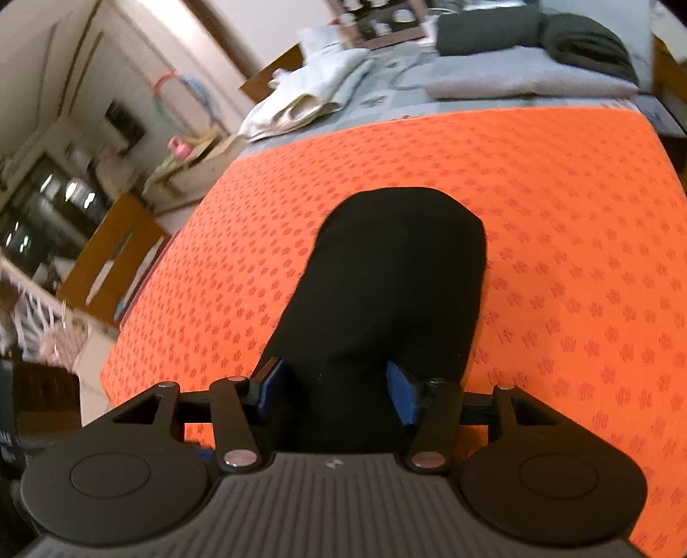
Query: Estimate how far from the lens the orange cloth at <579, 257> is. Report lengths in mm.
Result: The orange cloth at <579, 257> sits about 192 millimetres away.
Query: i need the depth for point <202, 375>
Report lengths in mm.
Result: It's 321 millimetres away.
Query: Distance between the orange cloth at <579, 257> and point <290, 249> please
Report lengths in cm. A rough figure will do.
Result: approx 30 centimetres
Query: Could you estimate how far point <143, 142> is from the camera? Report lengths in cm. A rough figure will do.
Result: It's 343 centimetres away.
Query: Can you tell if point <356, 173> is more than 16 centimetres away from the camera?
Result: Yes
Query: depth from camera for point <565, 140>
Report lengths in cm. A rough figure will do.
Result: Around 25 centimetres.
